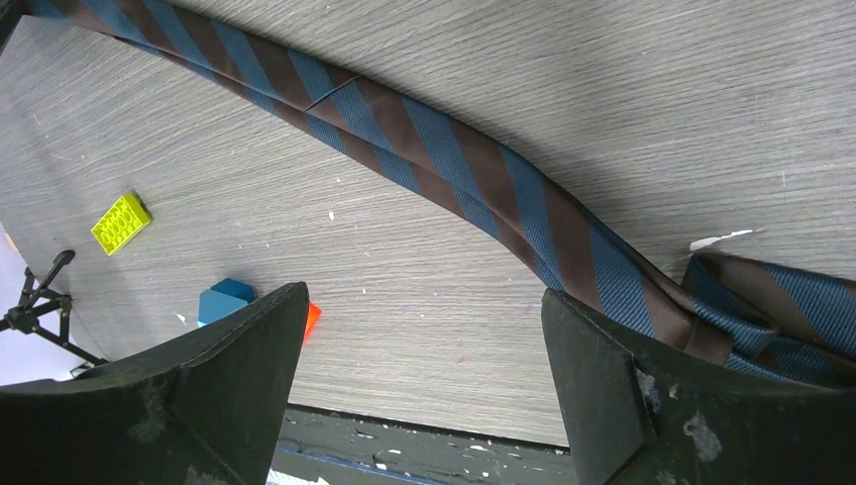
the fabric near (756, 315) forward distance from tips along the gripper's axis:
0.018 metres
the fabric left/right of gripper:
Right
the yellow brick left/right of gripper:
Left
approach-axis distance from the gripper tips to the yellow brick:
0.203 metres
